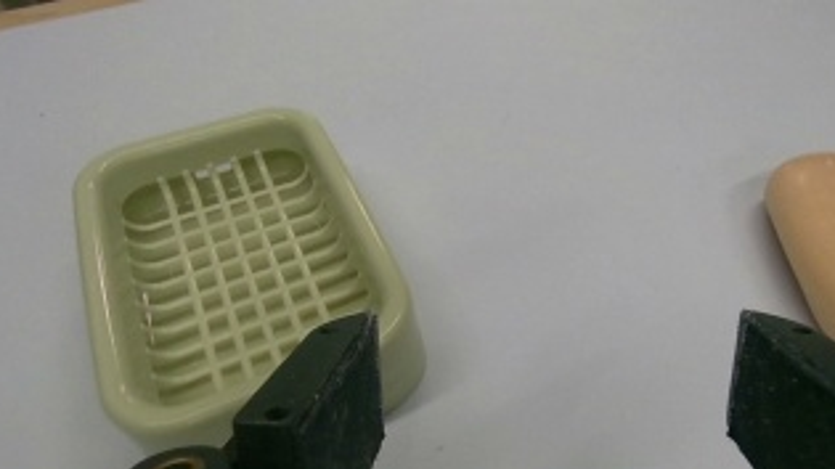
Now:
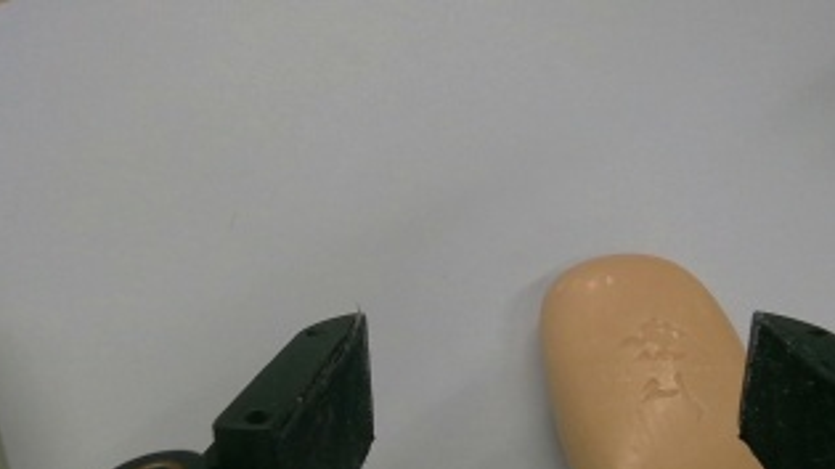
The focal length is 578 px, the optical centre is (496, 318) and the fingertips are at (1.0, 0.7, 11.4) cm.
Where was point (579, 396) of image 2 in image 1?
[808, 235]
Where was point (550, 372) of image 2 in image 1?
[778, 225]
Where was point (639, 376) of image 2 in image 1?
out of view
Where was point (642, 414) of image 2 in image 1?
out of view
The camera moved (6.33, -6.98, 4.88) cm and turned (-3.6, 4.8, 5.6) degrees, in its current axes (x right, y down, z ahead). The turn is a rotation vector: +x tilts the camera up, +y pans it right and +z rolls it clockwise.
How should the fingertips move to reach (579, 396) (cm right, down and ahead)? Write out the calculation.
Same point in image 1: (808, 235)
Lens distortion: small
Without the rotation = (808, 235) rotated by (3.6, -4.8, -5.6) degrees = (741, 175)
Shift in y = 175 - 396 = -221 px
Pixels from centre = 175 - 318 = -143 px
Depth = (focal length × move down - pixels from centre × move ahead) / shift = (578 × (-6.98) - (-143) × 4.88) / (-221) = (-4034.44 - (-697.84)) / (-221) = -3336.6 / (-221) = 15.1 cm
Right of the camera = (x - centre x) × depth / focal length = (579 - 496) × 15.1 / 578 = 2.2 cm
Down from the camera = (y - centre y) × depth / focal length = (396 - 318) × 15.1 / 578 = 2.0 cm
Offset = (right, down, depth) - fingertips = (2.2, 2.0, 15.1) - (1.0, 0.7, 11.4) = (1.2, 1.3, 3.7) cm
Between the fingers? no
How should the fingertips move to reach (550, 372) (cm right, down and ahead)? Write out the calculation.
Same point in image 1: (778, 225)
Lens distortion: small
Without the rotation = (778, 225) rotated by (3.6, -4.8, -5.6) degrees = (712, 167)
Shift in y = 167 - 372 = -205 px
Pixels from centre = 167 - 318 = -151 px
Depth = (focal length × move down - pixels from centre × move ahead) / shift = (578 × (-6.98) - (-151) × 4.88) / (-205) = (-4034.44 - (-736.88)) / (-205) = -3297.56 / (-205) = 16.1 cm
Right of the camera = (x - centre x) × depth / focal length = (550 - 496) × 16.1 / 578 = 1.5 cm
Down from the camera = (y - centre y) × depth / focal length = (372 - 318) × 16.1 / 578 = 1.5 cm
Offset = (right, down, depth) - fingertips = (1.5, 1.5, 16.1) - (1.0, 0.7, 11.4) = (0.5, 0.8, 4.7) cm
Between the fingers? no
